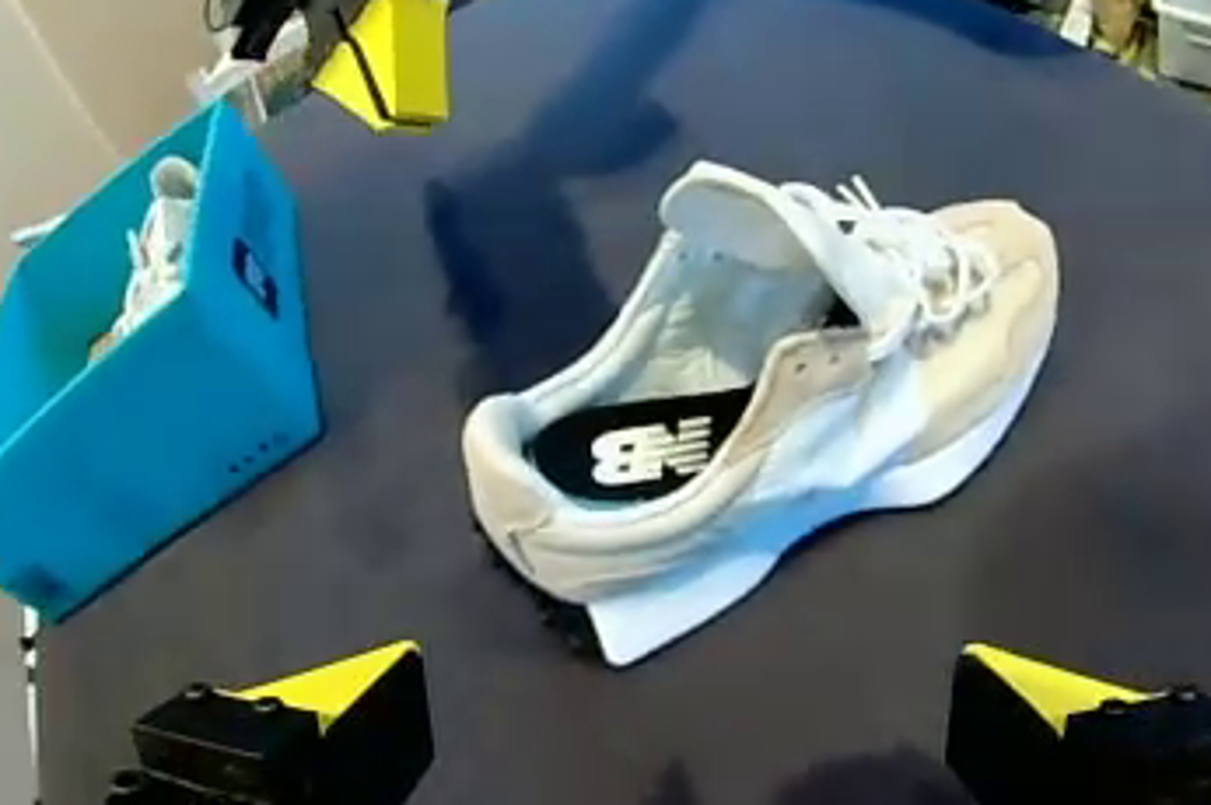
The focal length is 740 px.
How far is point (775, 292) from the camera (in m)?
0.298
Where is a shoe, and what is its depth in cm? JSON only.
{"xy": [775, 393], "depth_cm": 23.9}
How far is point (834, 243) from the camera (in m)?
0.239
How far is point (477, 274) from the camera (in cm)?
49.0
